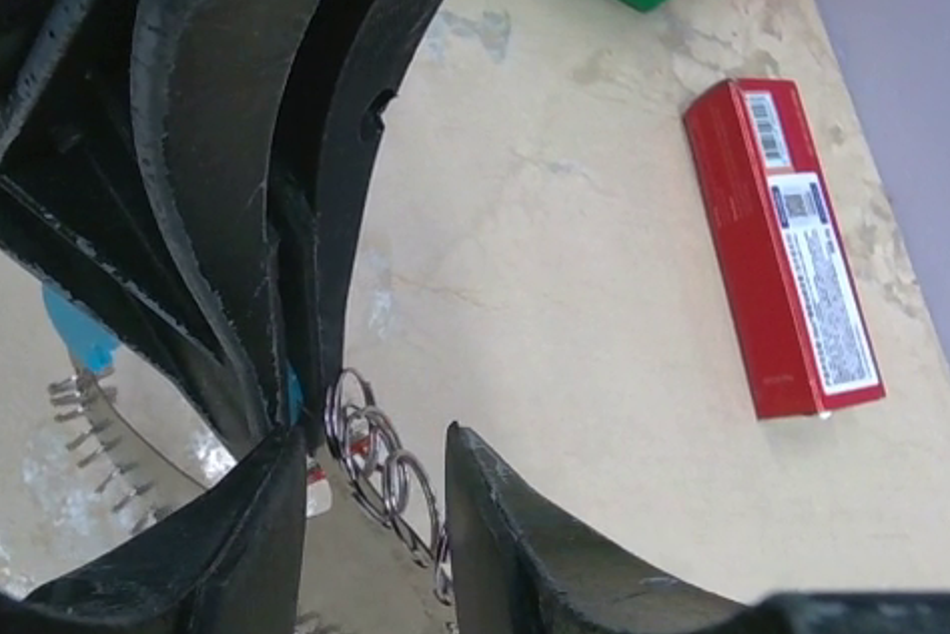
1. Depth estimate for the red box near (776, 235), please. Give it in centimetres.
41.6cm
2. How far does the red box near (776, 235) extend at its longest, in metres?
0.183m
